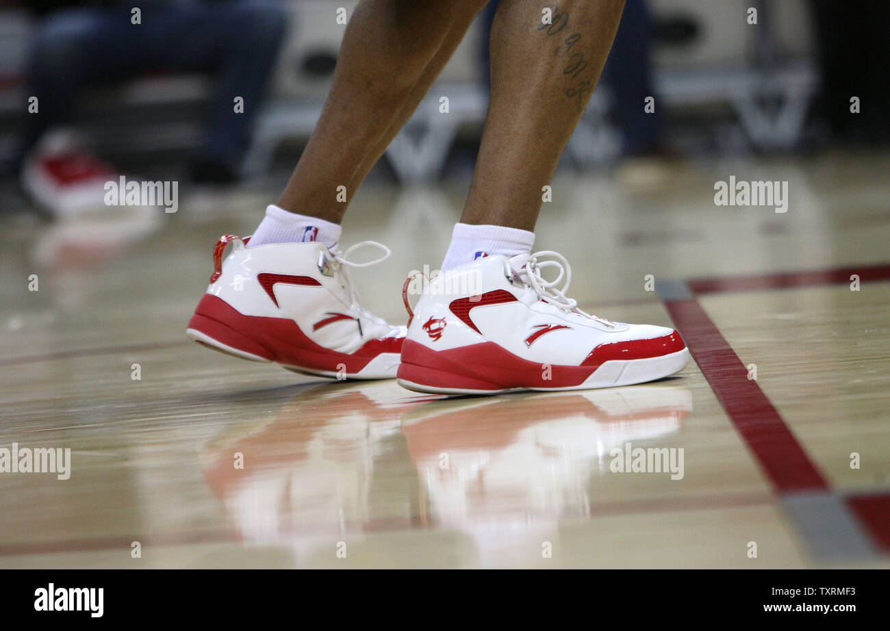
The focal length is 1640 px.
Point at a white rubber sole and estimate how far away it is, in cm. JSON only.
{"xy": [595, 380], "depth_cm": 182.3}
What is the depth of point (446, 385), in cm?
181.6
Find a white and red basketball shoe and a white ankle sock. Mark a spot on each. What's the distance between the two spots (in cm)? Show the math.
White and red basketball shoe: at (524, 335), depth ≈ 182.0 cm
White ankle sock: at (485, 243), depth ≈ 181.8 cm
Difference in the image plane ≈ 11.1 cm
Depth difference = 182.0 - 181.8 = 0.2 cm
Straight-line distance = √(difference in the image plane² + depth difference²) = √(11.1² + 0.2²) = 11.1 cm
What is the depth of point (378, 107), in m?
1.983
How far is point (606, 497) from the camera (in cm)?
142.4
